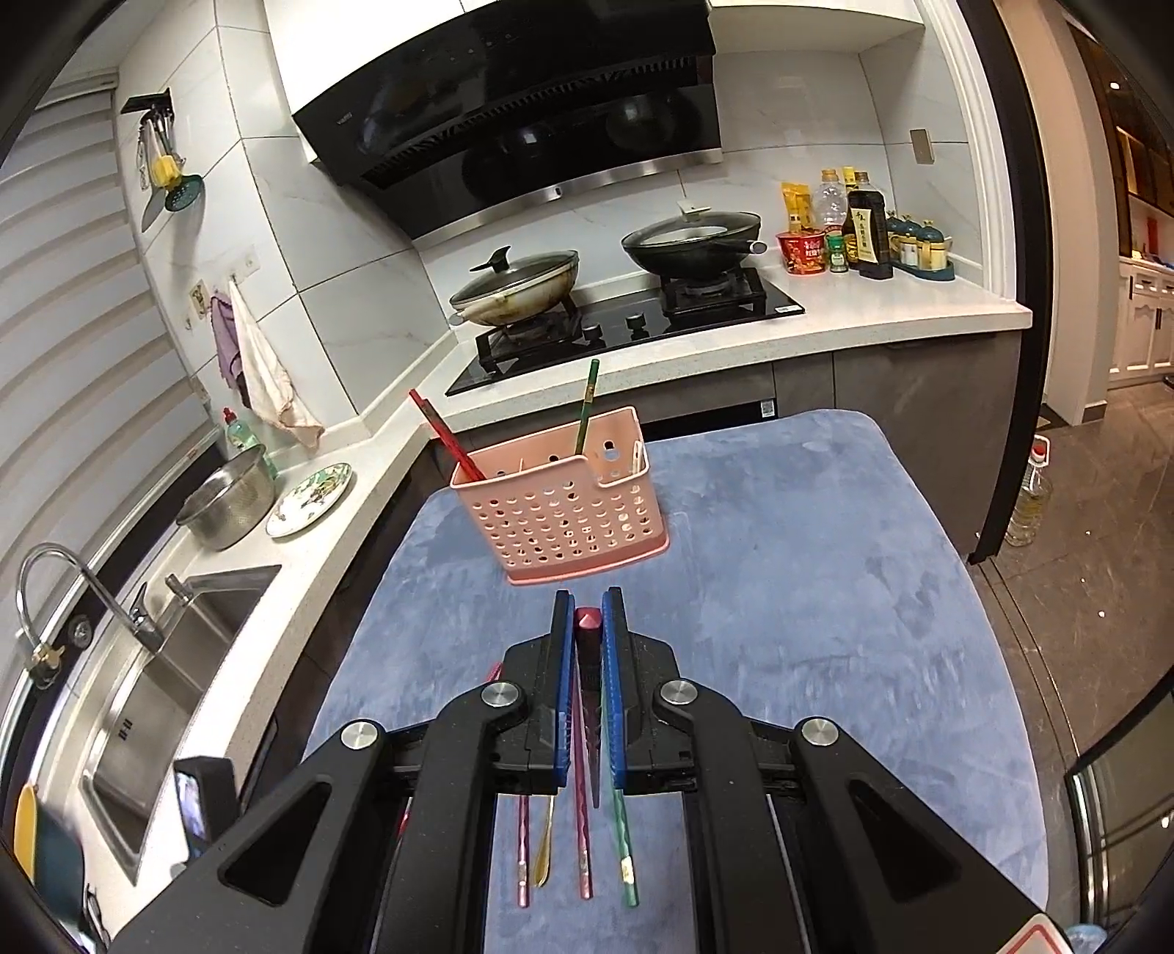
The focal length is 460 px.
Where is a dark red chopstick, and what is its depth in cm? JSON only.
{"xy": [446, 435], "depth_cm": 45.0}
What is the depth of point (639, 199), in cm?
105.0
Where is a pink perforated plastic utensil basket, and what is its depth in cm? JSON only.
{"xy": [556, 514], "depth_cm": 43.8}
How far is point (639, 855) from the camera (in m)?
0.25
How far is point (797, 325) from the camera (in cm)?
71.6
